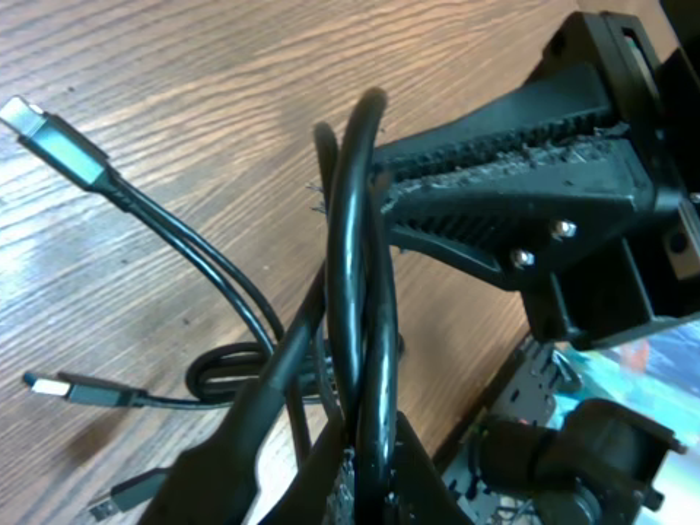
farther from lens, point [129, 407] or point [436, 413]:
point [436, 413]
estimated depth of point [651, 327]:
5.6in
viewer distance to point [525, 465]:
13.8in
lens-to-point [72, 238] distance:
11.6in
